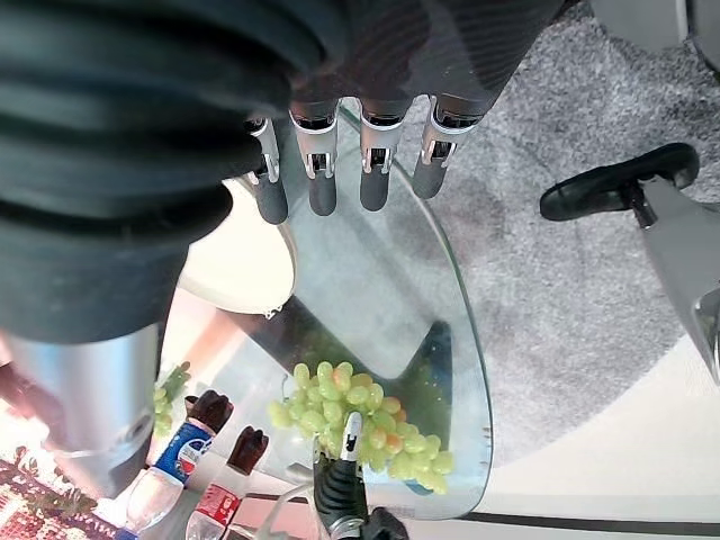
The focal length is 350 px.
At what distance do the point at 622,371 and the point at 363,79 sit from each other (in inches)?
38.77

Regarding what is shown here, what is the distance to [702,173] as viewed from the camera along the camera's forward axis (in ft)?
1.722

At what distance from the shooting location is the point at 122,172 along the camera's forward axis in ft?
0.143

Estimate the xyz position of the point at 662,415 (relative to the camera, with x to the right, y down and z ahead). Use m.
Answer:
(0.754, 0.303, 0.845)

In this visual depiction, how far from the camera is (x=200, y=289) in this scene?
395mm

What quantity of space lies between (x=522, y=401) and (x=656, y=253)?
67.9 centimetres

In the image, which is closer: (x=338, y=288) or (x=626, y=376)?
(x=338, y=288)

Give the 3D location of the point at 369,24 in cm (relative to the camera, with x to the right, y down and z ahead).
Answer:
(0.4, -4.4, 5.9)

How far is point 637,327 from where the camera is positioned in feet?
2.375

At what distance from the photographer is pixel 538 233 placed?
2.198 feet

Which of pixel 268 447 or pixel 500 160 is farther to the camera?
pixel 268 447

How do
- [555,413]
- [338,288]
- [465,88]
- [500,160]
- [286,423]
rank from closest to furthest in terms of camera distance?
[465,88], [338,288], [286,423], [500,160], [555,413]

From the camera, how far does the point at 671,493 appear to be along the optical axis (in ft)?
3.344

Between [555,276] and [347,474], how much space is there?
568mm

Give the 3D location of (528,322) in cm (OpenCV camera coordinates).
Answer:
(41.5, 7.8, 80.6)

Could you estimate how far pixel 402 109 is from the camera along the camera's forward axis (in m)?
0.107

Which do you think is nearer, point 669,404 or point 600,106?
point 600,106

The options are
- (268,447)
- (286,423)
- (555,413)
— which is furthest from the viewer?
(555,413)

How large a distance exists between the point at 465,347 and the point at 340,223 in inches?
6.72

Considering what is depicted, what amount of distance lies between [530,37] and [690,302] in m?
0.408

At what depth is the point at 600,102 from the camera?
515 mm

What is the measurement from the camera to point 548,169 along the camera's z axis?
23.42 inches

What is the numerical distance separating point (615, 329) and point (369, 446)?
0.633 m
